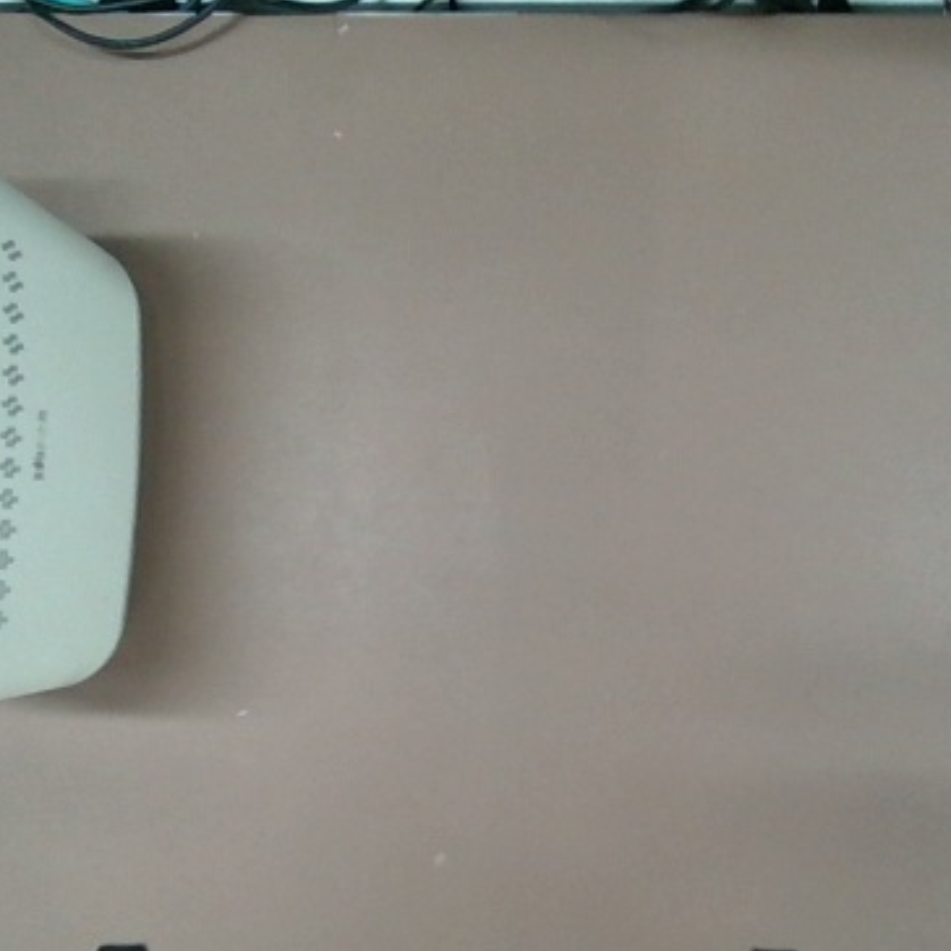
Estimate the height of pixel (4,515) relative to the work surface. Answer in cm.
Its height is 14.3 cm.
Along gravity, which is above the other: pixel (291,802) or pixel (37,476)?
It's pixel (37,476).
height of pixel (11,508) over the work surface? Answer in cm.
It's 13.7 cm up.
